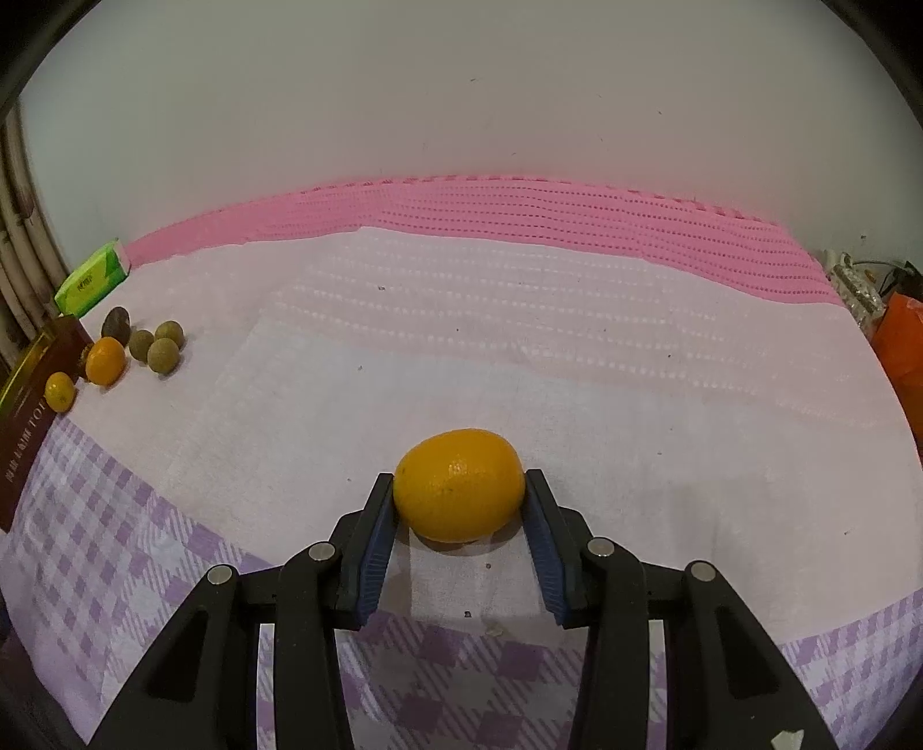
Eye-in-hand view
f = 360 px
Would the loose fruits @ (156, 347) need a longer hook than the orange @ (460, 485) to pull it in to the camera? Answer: yes
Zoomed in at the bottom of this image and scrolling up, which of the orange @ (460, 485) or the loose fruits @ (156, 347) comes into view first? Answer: the orange
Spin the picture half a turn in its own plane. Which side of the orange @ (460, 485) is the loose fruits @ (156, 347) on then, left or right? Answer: right
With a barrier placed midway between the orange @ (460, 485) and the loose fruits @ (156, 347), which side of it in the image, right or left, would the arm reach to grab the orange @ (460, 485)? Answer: right
